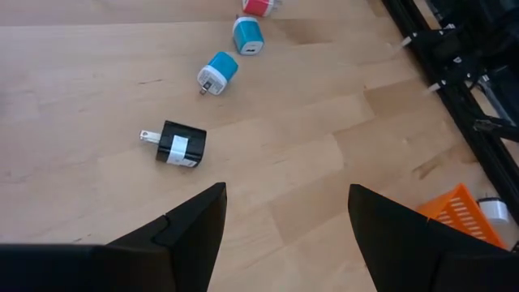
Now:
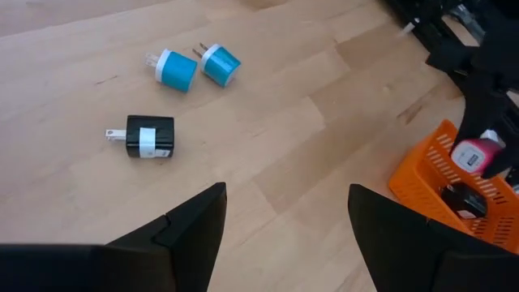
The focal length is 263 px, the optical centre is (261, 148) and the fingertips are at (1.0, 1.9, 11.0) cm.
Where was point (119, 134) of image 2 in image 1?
[153, 136]
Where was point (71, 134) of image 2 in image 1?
[107, 127]
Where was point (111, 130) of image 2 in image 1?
[146, 131]
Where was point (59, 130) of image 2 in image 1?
[97, 122]
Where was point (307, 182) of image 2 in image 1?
[318, 218]
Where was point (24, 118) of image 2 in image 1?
[68, 105]
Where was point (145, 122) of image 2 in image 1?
[180, 131]
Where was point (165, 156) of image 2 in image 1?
[190, 166]
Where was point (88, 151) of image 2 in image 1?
[119, 147]
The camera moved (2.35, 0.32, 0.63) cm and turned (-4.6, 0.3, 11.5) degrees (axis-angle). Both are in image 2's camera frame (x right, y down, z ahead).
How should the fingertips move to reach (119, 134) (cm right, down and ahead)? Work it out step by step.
Same point in image 1: (153, 136)
Lens distortion: small
Corrected for the turn = (153, 136) rotated by (4.6, -0.3, -11.5) degrees = (149, 137)
Shift in x = 149 - 119 = 30 px
Pixels from centre = 149 - 261 = -112 px
Depth = (focal length * move right - pixels from centre * move ahead) / shift = (263 * 2.35 - (-112) * 0.63) / 30 = (618.05 - (-70.56)) / 30 = 688.61 / 30 = 23.0 cm
Right of the camera = (x - centre x) * depth / focal length = (119 - 261) * 23.0 / 263 = -12.4 cm
Down from the camera = (y - centre y) * depth / focal length = (134 - 148) * 23.0 / 263 = -1.2 cm
From the fingertips = (right, down, depth) - fingertips = (-12.4, -1.2, 23.0) - (1.0, 1.9, 11.0) = (-13.4, -3.1, 12.0) cm
Would closing now pinch that exact spot? no
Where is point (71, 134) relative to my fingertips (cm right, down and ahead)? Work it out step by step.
Same point in image 1: (107, 127)
Lens distortion: small
Corrected for the turn = (107, 127) rotated by (4.6, -0.3, -11.5) degrees = (101, 137)
Shift in x = 101 - 71 = 30 px
Pixels from centre = 101 - 261 = -160 px
Depth = (focal length * move right - pixels from centre * move ahead) / shift = (263 * 2.35 - (-160) * 0.63) / 30 = (618.05 - (-100.8)) / 30 = 718.85 / 30 = 24.0 cm
Right of the camera ≈ -17.6 cm
Down from the camera ≈ -1.3 cm
From the fingertips = (right, down, depth) - fingertips = (-17.6, -1.3, 24.0) - (1.0, 1.9, 11.0) = (-18.6, -3.2, 13.0) cm
Would closing now pinch that exact spot? no
